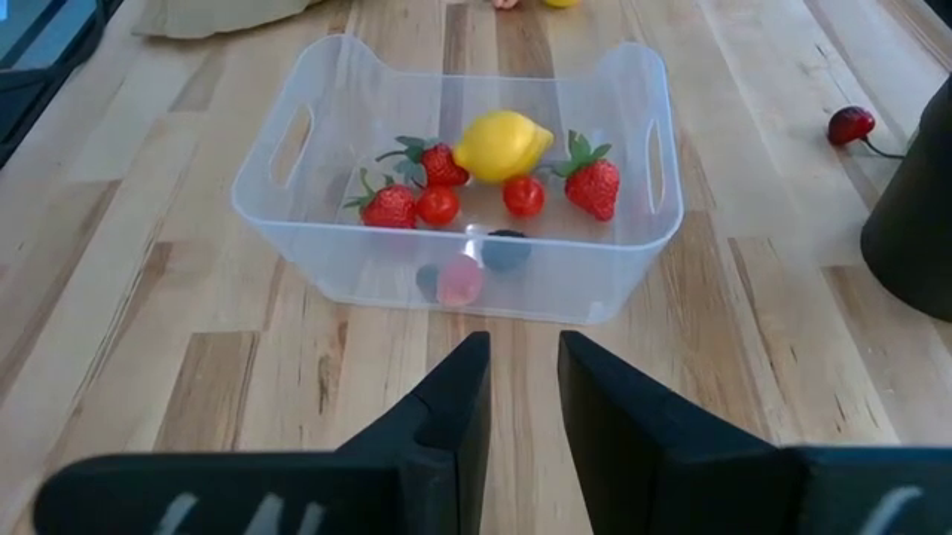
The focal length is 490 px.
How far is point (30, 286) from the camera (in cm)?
28.5
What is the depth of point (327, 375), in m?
0.25
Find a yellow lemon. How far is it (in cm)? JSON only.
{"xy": [503, 144], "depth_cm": 27.8}
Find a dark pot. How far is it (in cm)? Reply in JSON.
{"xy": [915, 237], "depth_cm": 24.3}
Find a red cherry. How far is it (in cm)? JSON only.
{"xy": [853, 125], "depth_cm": 31.5}
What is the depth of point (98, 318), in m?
0.27
